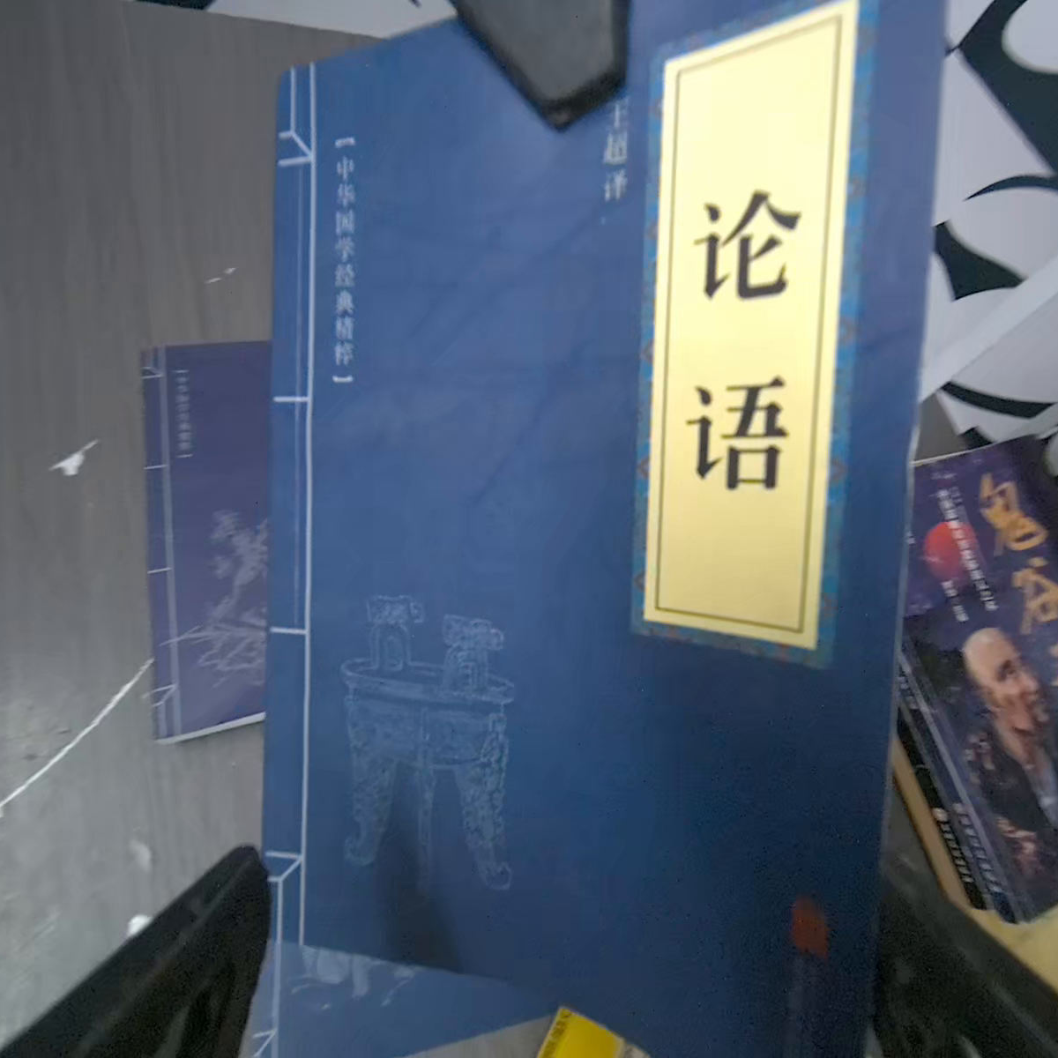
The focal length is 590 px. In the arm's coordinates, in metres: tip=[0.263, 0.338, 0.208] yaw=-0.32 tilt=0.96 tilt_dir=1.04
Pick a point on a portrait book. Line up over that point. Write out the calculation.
Portrait book: pixel (1048, 784)
Going straight down, the gripper lands at: (516, 869)
Error right in the picture ≈ 0.303 m
Error up in the picture ≈ 0.031 m
Picture right, in the arm's axes = (cos(yaw), sin(yaw)) = (cos(-0.32), sin(-0.32)) = (0.949, -0.315)
Picture up, in the arm's axes = (-sin(yaw), cos(yaw)) = (0.315, 0.949)
Move = error right × picture right + error up × picture up = 0.303 × (0.949, -0.315) + 0.031 × (0.315, 0.949) = (0.297, -0.066) m
Target = tip + move = (0.263, 0.338) + (0.297, -0.066) = (0.560, 0.272) m
Length of the move = √(0.297² + (-0.066)²) = 0.304 m
Lined up before the move (within 0.02 m)? 0.304 ≥ 0.02, so no
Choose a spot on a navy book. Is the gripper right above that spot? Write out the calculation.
Navy book: pixel (601, 321)
Going straight down, the gripper lands at: (516, 869)
Error right in the picture ≈ 0.001 m
Error up in the picture ≈ 0.086 m
Picture right, in the arm's axes = (cos(yaw), sin(yaw)) = (cos(-0.32), sin(-0.32)) = (0.949, -0.315)
Picture up, in the arm's axes = (-sin(yaw), cos(yaw)) = (0.315, 0.949)
Move = error right × picture right + error up × picture up = 0.001 × (0.949, -0.315) + 0.086 × (0.315, 0.949) = (0.028, 0.081) m
Target = tip + move = (0.263, 0.338) + (0.028, 0.081) = (0.291, 0.419) m
Length of the move = √(0.028² + 0.081²) = 0.086 m
Lined up (within 0.02 m)? 0.086 ≥ 0.02, so no
